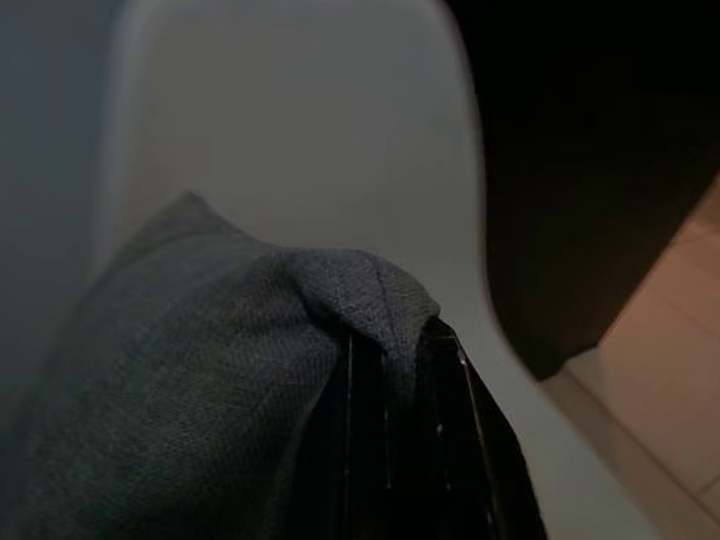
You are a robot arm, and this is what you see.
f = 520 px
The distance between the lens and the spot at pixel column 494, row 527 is sixty-three millimetres.
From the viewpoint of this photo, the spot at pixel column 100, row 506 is ninety-three millimetres away.
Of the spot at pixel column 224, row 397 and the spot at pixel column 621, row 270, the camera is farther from the spot at pixel column 621, row 270.
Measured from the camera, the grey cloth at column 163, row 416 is ninety-eight millimetres away.
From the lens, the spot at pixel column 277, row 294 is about one hundred ten millimetres away.
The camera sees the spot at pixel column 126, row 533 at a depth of ninety-three millimetres.
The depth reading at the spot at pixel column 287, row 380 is one hundred one millimetres.
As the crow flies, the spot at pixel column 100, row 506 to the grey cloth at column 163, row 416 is nineteen millimetres.
